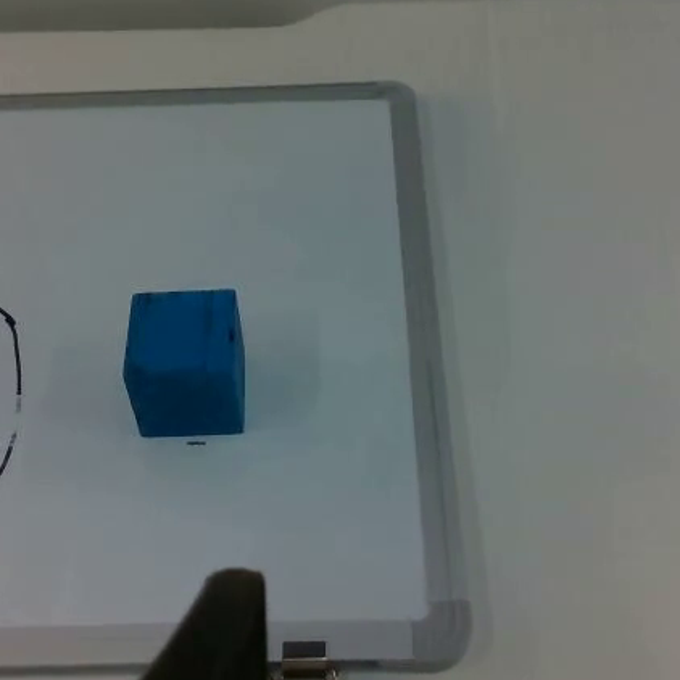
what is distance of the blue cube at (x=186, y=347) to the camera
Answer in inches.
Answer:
16.9
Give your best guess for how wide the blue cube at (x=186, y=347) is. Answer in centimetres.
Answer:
5.1
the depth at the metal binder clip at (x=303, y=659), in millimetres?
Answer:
388
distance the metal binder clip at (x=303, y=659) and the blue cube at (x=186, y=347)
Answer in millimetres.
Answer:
141
